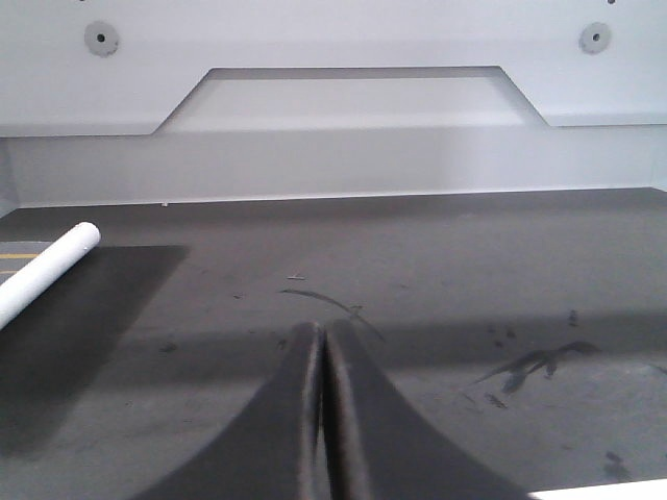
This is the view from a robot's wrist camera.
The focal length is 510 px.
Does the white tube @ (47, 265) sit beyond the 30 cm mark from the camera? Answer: Yes.
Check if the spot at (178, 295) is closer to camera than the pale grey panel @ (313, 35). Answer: Yes.
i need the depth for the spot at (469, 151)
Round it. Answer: Approximately 100 cm.
